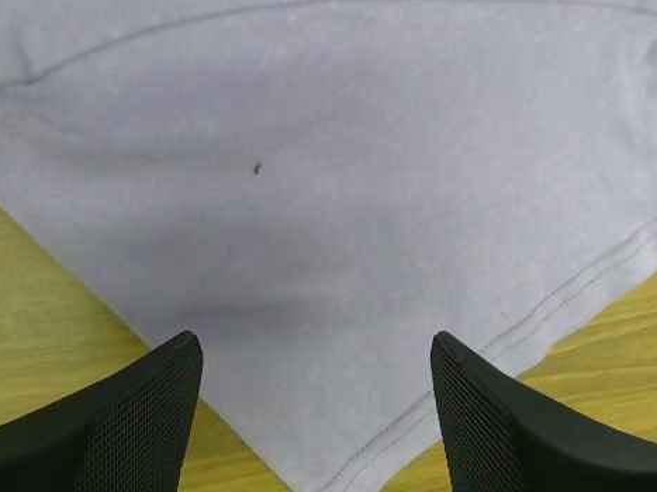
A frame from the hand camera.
**Question:** How far does the hand need to go straight ahead to be even with the cloth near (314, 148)?
**Answer:** 60 mm

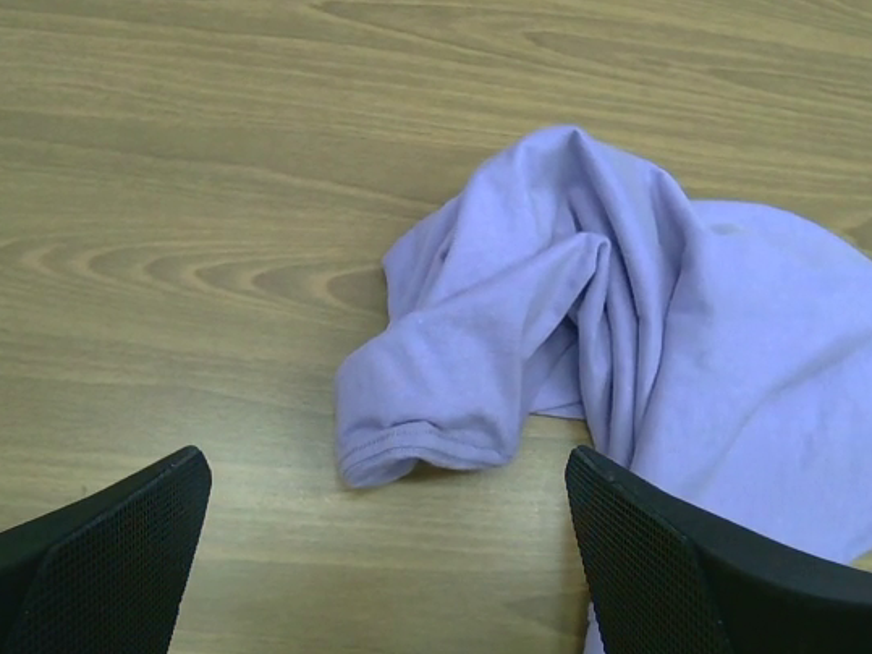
**Question:** How far does the hand need to go straight ahead to be even with the cloth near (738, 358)?
**Answer:** 106 mm

